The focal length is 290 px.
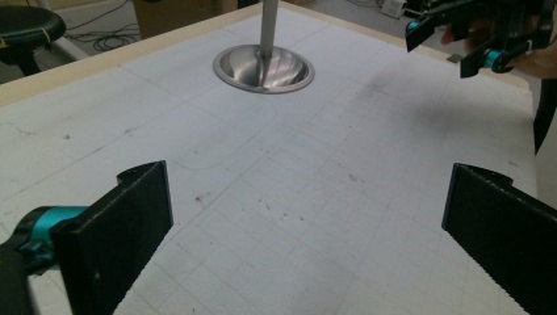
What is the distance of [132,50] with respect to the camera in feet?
1.378

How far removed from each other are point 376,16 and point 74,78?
2.913 metres

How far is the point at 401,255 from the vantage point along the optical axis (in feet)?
0.735

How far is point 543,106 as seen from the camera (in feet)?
1.249

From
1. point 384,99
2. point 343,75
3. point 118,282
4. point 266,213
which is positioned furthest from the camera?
point 343,75

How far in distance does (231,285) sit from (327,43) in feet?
1.491

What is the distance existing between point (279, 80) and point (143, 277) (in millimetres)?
290

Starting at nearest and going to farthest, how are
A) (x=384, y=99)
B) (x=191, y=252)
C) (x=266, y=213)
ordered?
1. (x=191, y=252)
2. (x=266, y=213)
3. (x=384, y=99)

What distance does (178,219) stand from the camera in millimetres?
224

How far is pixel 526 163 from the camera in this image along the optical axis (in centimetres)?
33.0

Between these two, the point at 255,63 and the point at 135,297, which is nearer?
the point at 135,297

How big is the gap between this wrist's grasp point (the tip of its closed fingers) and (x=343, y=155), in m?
0.198

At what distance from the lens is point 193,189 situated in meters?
0.248

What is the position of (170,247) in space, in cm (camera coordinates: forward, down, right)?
(20.7, 6.5, -7.9)

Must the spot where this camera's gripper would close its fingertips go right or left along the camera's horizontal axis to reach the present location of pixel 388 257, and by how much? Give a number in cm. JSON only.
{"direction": "right", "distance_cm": 7.6}

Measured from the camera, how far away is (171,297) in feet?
0.600

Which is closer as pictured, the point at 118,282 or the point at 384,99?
the point at 118,282

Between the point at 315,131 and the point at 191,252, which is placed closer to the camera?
the point at 191,252

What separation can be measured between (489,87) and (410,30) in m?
0.238

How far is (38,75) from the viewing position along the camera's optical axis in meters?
0.347

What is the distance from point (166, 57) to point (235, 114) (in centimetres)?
17.2

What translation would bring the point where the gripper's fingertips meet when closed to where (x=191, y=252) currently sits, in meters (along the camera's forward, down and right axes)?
(0.092, 0.061, -0.073)

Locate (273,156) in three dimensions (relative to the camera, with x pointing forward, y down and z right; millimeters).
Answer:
(288, -1, -5)

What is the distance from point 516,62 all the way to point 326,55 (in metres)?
0.255

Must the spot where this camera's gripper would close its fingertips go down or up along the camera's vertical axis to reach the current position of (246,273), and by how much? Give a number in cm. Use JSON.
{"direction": "down", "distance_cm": 7.4}

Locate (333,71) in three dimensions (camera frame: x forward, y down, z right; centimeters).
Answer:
(44.0, -13.3, 8.4)

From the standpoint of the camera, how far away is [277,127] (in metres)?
0.323
